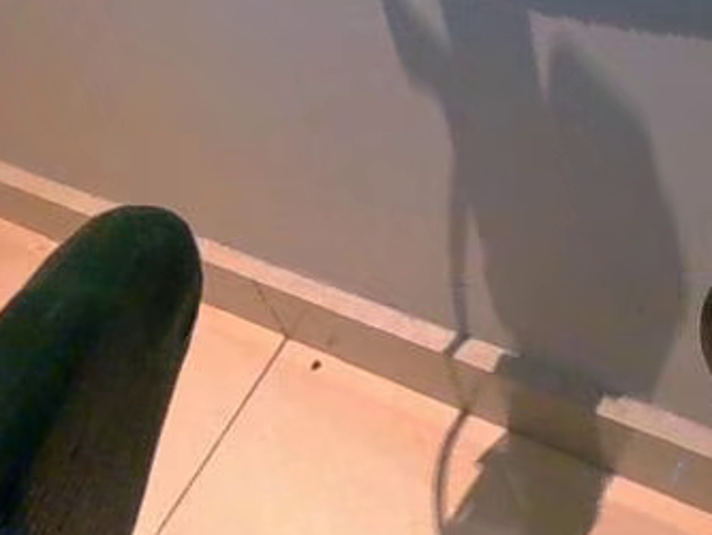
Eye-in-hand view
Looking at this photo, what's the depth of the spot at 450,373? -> 688 millimetres
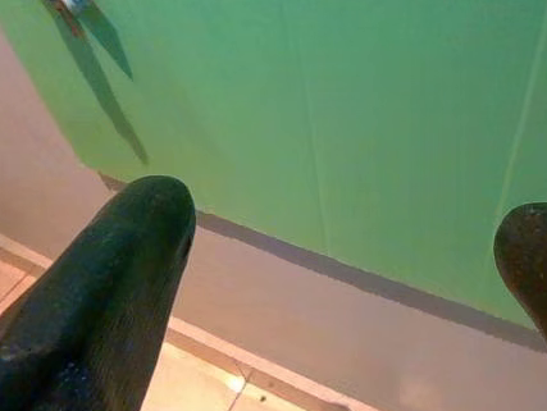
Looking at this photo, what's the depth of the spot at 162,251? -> 86 millimetres
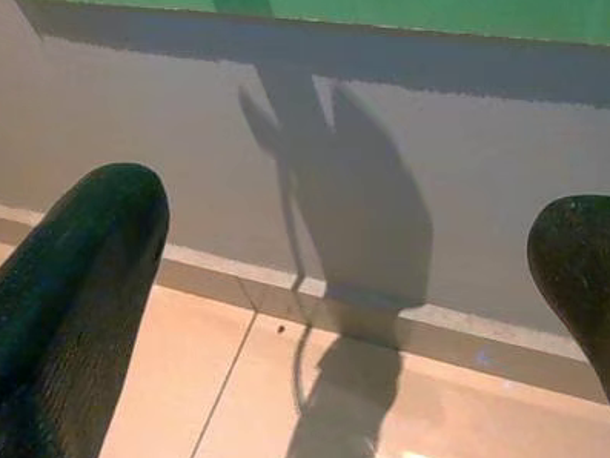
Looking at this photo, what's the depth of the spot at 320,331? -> 774 millimetres
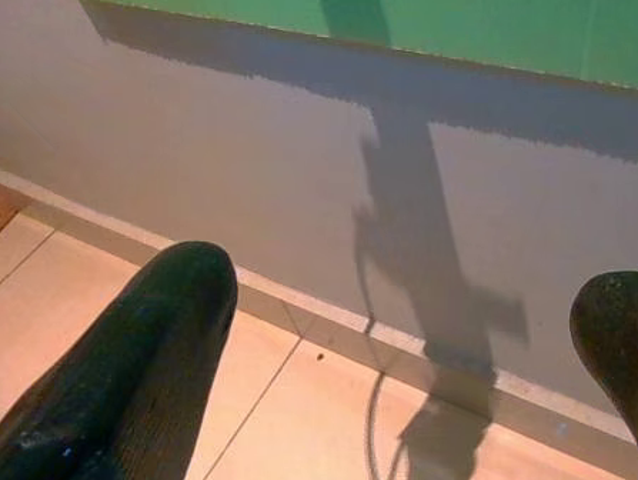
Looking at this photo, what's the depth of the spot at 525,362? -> 538 millimetres
